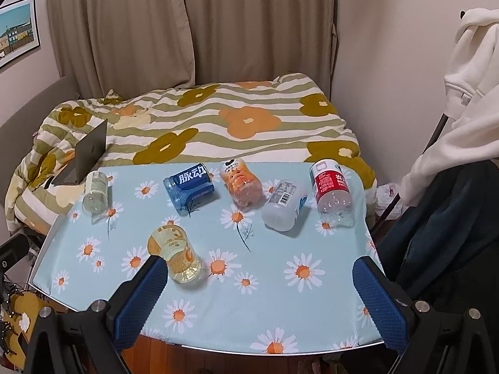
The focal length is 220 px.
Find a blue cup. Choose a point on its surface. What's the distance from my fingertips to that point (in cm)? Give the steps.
Where the fingertips would meet: pixel (259, 256), depth: about 12.9 cm
Blue cup: pixel (189, 188), depth: about 39.4 cm
Forward = object depth - fingertip depth = 39.4 - 12.9 = 26.5 cm
Right of the fingertips: about -12.7 cm
Down from the fingertips: about -5.0 cm
Distance = sqrt(forward^2 + right^2 + down^2) = sqrt(26.5^2 + (-12.7)^2 + (-5.0)^2) = 29.8 cm
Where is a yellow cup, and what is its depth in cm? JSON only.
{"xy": [175, 253], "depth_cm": 28.9}
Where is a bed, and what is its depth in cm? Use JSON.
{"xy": [200, 123], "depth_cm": 93.9}
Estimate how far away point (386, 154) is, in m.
0.853
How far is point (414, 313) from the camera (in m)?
0.061
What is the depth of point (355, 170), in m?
0.596
